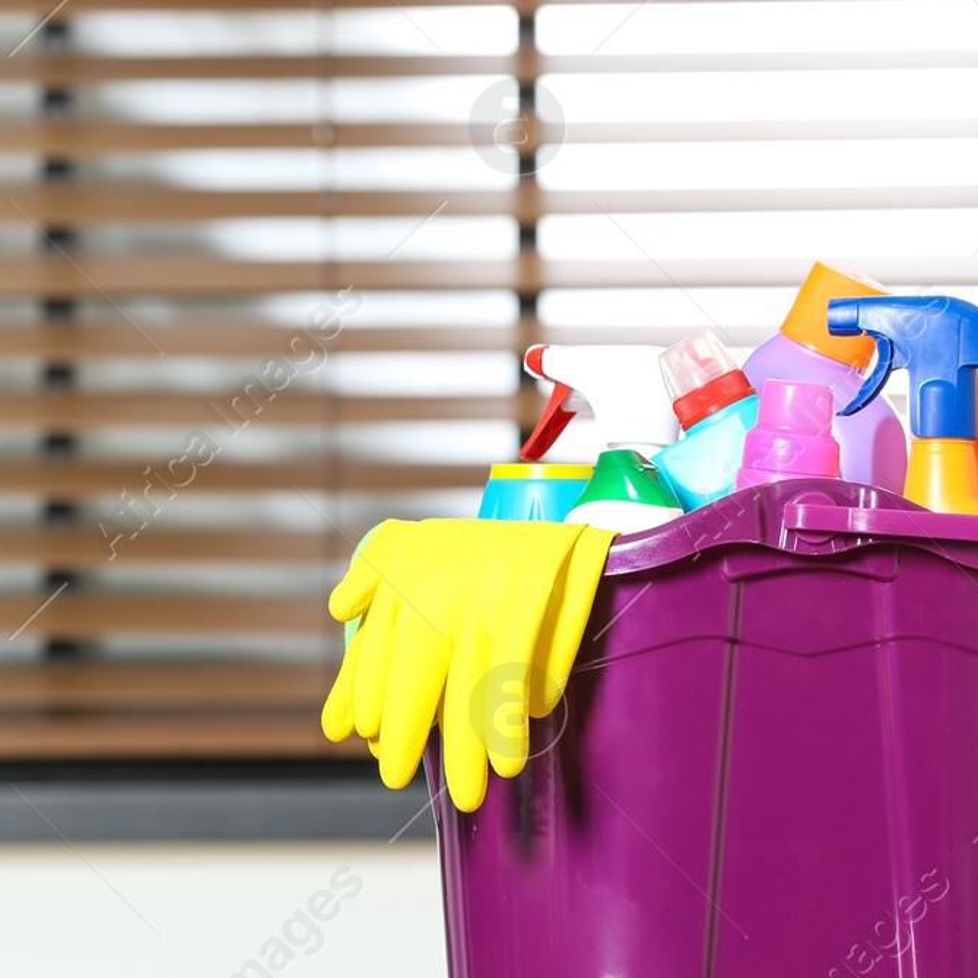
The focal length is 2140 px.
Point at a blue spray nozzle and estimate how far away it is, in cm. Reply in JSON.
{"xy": [927, 355], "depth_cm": 87.2}
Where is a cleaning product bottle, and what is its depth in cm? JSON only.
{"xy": [837, 374], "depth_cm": 91.5}
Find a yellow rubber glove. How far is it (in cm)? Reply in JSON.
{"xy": [460, 640], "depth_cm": 82.4}
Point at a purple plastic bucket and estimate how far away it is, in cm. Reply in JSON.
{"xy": [816, 838], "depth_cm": 83.3}
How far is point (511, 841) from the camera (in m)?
0.858
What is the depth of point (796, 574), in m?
0.836
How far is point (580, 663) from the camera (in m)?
0.846
